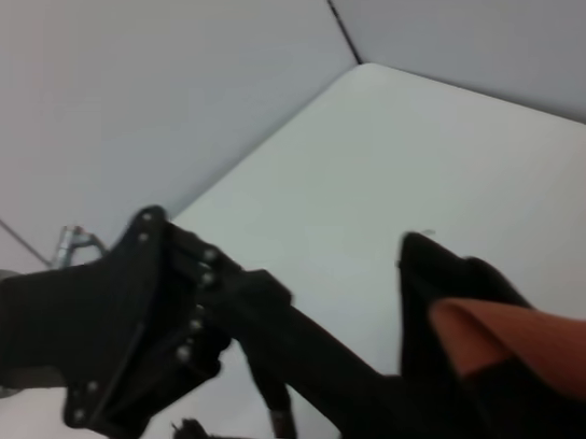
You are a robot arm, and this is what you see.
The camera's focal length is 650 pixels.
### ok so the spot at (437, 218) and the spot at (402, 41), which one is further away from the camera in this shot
The spot at (402, 41)

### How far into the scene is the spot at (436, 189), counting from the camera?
0.552 meters

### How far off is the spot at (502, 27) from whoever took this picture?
0.524 meters

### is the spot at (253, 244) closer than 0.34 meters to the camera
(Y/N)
N

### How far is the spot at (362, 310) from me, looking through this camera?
0.498 meters

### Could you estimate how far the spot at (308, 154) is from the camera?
0.688 meters

